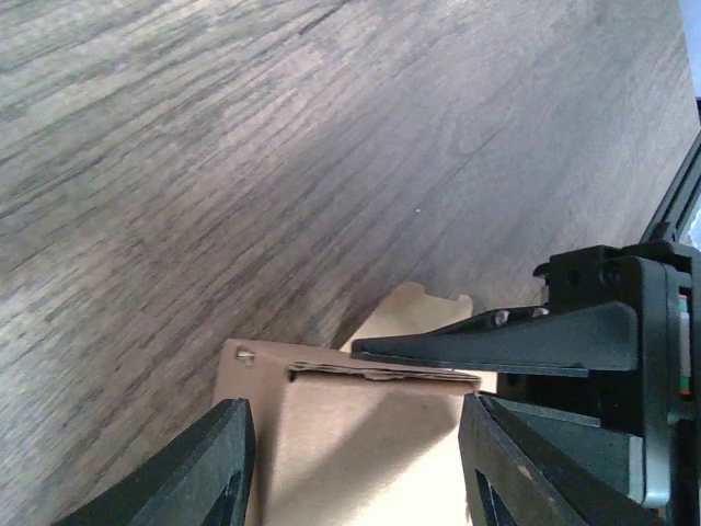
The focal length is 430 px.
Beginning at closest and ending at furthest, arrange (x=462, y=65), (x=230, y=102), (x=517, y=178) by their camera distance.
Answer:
(x=230, y=102) → (x=462, y=65) → (x=517, y=178)

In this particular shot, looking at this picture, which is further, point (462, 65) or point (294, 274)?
point (462, 65)

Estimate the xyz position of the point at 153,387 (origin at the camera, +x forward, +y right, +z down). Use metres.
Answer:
(0.155, -0.073, 0.044)

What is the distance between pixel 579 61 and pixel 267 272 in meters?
0.294

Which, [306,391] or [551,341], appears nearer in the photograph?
[306,391]

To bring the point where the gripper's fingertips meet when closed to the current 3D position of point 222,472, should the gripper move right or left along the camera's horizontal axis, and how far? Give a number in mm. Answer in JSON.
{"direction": "left", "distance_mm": 26}

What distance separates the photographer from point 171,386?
0.522 ft

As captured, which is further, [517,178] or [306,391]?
[517,178]

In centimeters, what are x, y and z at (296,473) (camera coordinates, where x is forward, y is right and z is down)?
(9.5, -1.3, 4.6)

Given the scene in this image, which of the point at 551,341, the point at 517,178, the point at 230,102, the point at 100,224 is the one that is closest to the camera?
the point at 551,341

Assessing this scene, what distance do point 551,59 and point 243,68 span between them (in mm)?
231

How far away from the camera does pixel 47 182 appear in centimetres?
13.4

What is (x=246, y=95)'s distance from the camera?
17.0 centimetres

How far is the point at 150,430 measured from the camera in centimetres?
15.6

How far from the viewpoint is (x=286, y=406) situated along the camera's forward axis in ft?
0.311

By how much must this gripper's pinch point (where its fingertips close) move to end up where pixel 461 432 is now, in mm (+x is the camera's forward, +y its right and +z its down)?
(5, 24, 4)

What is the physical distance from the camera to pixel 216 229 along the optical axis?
0.544 feet

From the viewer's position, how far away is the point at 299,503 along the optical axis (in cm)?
9.6

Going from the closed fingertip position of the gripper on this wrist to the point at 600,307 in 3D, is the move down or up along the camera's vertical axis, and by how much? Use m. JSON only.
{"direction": "up", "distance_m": 0.023}

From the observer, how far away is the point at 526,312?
0.163m

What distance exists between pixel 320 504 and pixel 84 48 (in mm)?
153

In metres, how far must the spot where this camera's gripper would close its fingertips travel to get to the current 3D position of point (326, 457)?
0.013

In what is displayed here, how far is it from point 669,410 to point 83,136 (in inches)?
7.76

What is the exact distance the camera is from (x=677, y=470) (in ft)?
0.407

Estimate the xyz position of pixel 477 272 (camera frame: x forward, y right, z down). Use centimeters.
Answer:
(26.1, 7.4, 0.3)

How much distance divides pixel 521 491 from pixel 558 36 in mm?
327

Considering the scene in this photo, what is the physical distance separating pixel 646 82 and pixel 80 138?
45.8 centimetres
